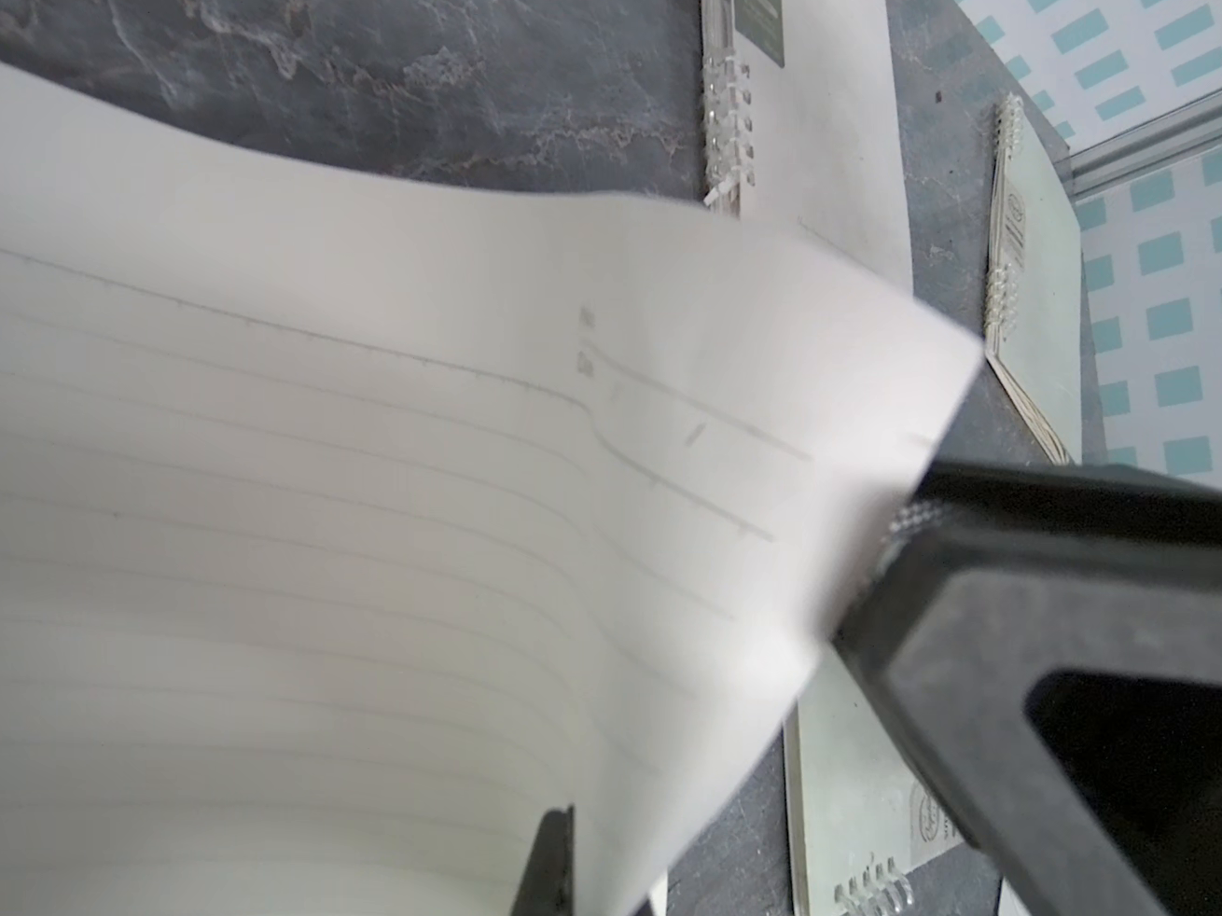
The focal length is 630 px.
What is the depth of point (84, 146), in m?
0.110
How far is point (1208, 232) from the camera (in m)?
0.559
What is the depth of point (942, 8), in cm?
40.0
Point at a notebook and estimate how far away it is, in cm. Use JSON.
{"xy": [1033, 247], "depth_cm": 43.4}
